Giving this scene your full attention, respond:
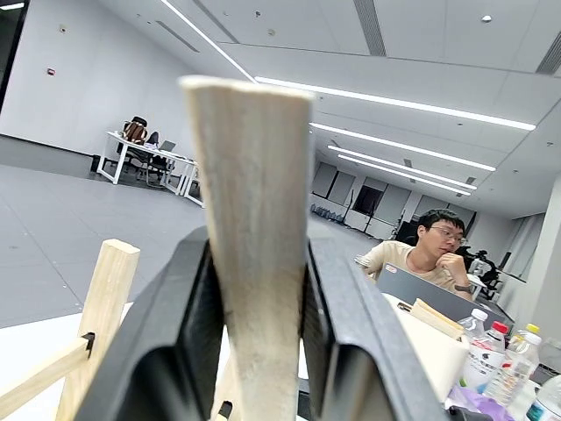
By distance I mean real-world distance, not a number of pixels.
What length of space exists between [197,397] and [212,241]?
0.04 metres

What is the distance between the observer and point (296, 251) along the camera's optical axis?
66 millimetres

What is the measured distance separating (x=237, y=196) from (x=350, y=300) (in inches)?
1.34

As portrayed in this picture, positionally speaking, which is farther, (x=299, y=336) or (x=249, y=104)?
(x=299, y=336)

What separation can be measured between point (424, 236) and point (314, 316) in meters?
1.18

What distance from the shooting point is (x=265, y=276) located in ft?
0.23

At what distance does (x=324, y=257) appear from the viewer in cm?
6.8

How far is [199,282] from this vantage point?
2.40 inches

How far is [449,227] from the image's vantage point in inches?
40.85

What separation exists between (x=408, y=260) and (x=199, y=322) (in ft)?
4.00

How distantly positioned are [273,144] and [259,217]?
0.056 ft

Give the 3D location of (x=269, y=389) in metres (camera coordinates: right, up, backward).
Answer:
(-0.003, -0.058, -0.091)

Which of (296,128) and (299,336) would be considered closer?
(296,128)

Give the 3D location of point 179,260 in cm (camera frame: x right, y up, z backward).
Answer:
(-2.5, -1.0, -6.6)

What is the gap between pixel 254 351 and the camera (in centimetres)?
8.2

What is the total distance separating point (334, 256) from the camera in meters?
0.07

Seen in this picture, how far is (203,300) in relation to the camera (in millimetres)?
61

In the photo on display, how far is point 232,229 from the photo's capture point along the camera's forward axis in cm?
6.3

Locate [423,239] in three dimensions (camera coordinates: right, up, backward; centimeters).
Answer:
(59.4, -7.2, -108.5)
